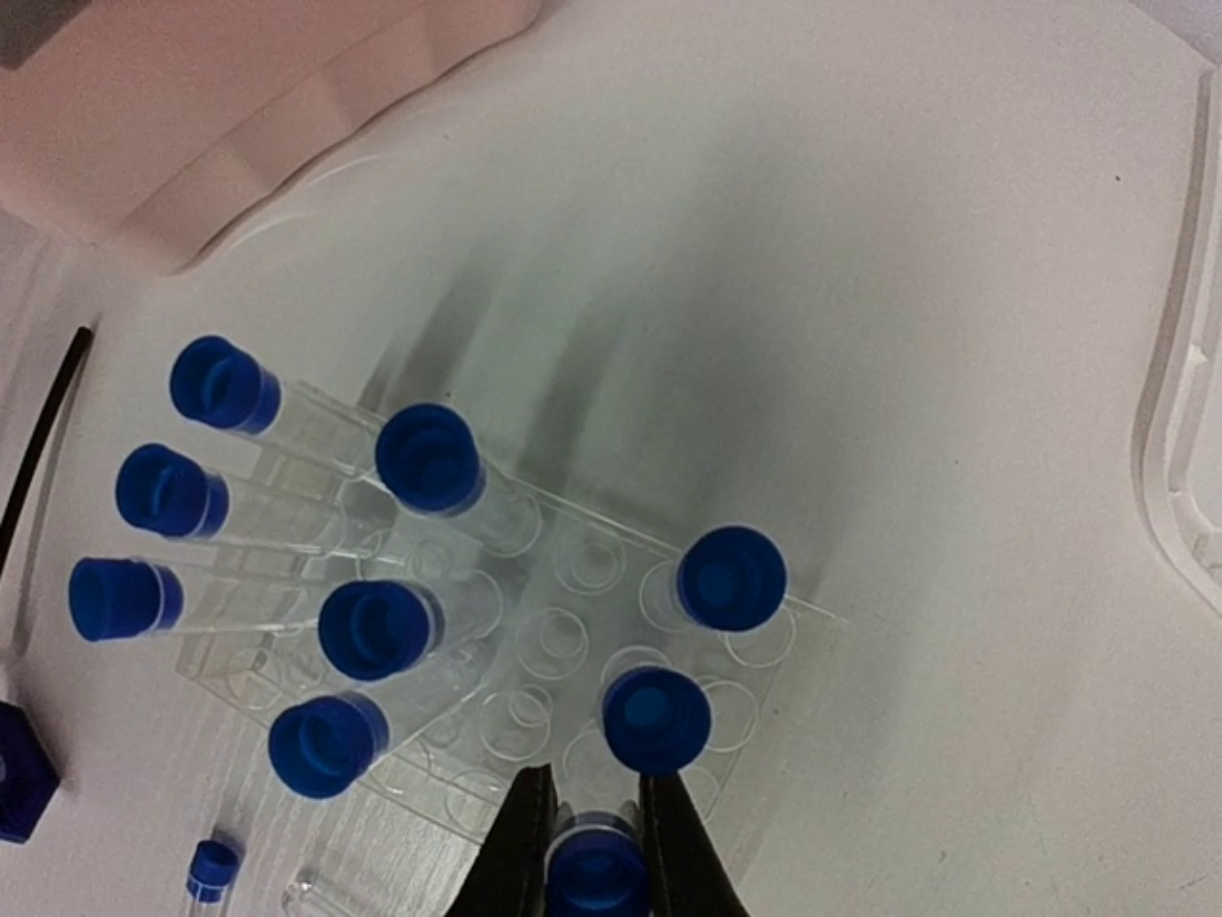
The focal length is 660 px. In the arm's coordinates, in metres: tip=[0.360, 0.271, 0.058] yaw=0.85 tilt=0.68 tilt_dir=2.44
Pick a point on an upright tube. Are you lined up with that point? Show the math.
Upright tube: pixel (598, 875)
Going straight down, the gripper lands at: (593, 793)
Offset right in the picture: about 0.002 m
Offset up in the picture: about -0.002 m
Picture right, in the arm's axes = (cos(yaw), sin(yaw)) = (cos(0.85), sin(0.85)) = (0.660, 0.751)
Picture up, in the arm's axes = (-sin(yaw), cos(yaw)) = (-0.751, 0.660)
Move = offset right * picture right + offset up * picture up = 0.002 * (0.660, 0.751) + (-0.002) * (-0.751, 0.660) = (0.003, 0.000) m
Goal = tip + move = (0.360, 0.271) + (0.003, 0.000) = (0.363, 0.271) m
Distance to move = sqrt(0.003^2 + 0.000^2) = 0.003 m
Lined up (within 0.02 m)? 0.003 < 0.02, so yes
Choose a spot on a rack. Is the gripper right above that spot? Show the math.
Rack: pixel (583, 564)
Going straight down, the gripper lands at: (593, 793)
Offset right in the picture: about -0.003 m
Offset up in the picture: about 0.040 m
Picture right, in the arm's axes = (cos(yaw), sin(yaw)) = (cos(0.85), sin(0.85)) = (0.660, 0.751)
Picture up, in the arm's axes = (-sin(yaw), cos(yaw)) = (-0.751, 0.660)
Move = offset right * picture right + offset up * picture up = -0.003 * (0.660, 0.751) + 0.040 * (-0.751, 0.660) = (-0.032, 0.024) m
Goal = tip + move = (0.360, 0.271) + (-0.032, 0.024) = (0.328, 0.295) m
Distance to move = sqrt((-0.032)^2 + 0.024^2) = 0.040 m
Lined up (within 0.02 m)? 0.040 >= 0.02, so no
